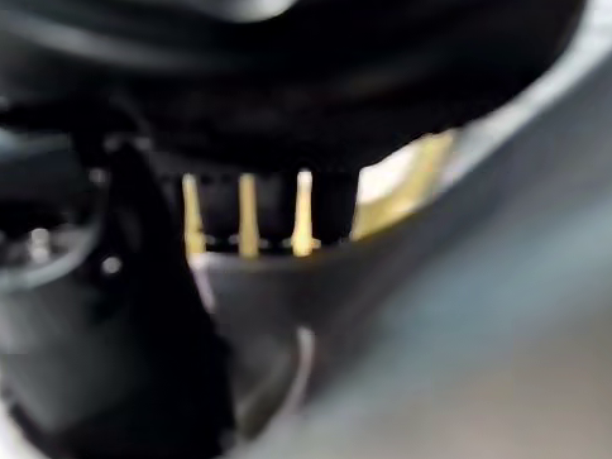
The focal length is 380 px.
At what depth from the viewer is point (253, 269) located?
0.346 ft

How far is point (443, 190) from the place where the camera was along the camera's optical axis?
0.099 meters

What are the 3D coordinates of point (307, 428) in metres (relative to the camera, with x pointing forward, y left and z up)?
(0.069, 0.000, -0.036)

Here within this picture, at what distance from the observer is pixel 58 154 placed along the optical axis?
0.053m

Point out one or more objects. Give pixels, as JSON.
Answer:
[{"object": "grey slipper", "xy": [472, 359]}]

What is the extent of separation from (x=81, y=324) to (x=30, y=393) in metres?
0.019

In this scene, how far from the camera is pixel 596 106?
92mm

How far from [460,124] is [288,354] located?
0.196 ft

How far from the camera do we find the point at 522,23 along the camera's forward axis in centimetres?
5.3

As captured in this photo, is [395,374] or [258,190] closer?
[395,374]

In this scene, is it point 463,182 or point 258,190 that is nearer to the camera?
point 463,182

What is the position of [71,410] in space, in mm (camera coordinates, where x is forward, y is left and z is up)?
(63, 41, -32)

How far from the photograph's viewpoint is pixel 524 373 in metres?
0.061

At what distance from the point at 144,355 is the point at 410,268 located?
0.059 m

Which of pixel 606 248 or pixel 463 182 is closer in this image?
pixel 606 248

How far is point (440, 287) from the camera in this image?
8.7cm

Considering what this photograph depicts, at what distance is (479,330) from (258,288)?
5.3 centimetres

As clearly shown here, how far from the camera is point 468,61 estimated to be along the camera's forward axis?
0.183ft
